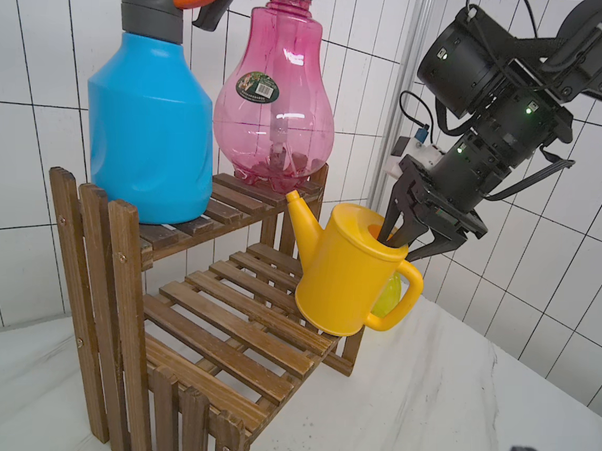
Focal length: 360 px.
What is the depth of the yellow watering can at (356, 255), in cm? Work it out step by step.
Actual span: about 12.7 cm
Opposite edges: (352, 204), (362, 328)
Span in pixels = sqrt((362 - 352)^2 + (328 - 204)^2) = 124 px
Depth = focal length * actual span / span in pixels = 360 * 12.7 / 124 = 36.9 cm
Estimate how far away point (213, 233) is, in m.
0.311
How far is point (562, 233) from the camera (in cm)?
67.6
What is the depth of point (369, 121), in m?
0.869
